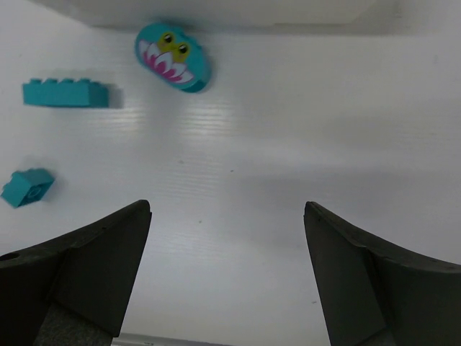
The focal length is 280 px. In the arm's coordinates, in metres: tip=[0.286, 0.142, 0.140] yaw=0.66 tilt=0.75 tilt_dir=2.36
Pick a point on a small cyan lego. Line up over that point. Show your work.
Small cyan lego: pixel (27, 186)
Spot straight below the gripper: (247, 174)
Error right in the image ≈ -0.203 m
Error up in the image ≈ -0.009 m
Image right, in the arm's axes = (cos(yaw), sin(yaw)) = (cos(0.66), sin(0.66)) = (0.790, 0.613)
Image up, in the arm's axes = (-sin(yaw), cos(yaw)) = (-0.613, 0.790)
Move = error right · image right + error up · image up = -0.203 · (0.790, 0.613) + (-0.009) · (-0.613, 0.790) = (-0.155, -0.132) m
Goal = tip + move = (0.286, 0.142) + (-0.155, -0.132) = (0.131, 0.010) m
Distance to move = √((-0.155)² + (-0.132)²) = 0.204 m
Lined up already (within 0.02 m)? 0.204 ≥ 0.02, so no
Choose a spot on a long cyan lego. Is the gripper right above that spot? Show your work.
Long cyan lego: pixel (65, 94)
Spot straight below the gripper: (247, 174)
Error right in the image ≈ -0.157 m
Error up in the image ≈ 0.074 m
Image right, in the arm's axes = (cos(yaw), sin(yaw)) = (cos(0.66), sin(0.66)) = (0.790, 0.613)
Image up, in the arm's axes = (-sin(yaw), cos(yaw)) = (-0.613, 0.790)
Move = error right · image right + error up · image up = -0.157 · (0.790, 0.613) + 0.074 · (-0.613, 0.790) = (-0.169, -0.038) m
Goal = tip + move = (0.286, 0.142) + (-0.169, -0.038) = (0.117, 0.104) m
Distance to move = √((-0.169)² + (-0.038)²) = 0.173 m
Lined up (within 0.02 m)? 0.173 ≥ 0.02, so no
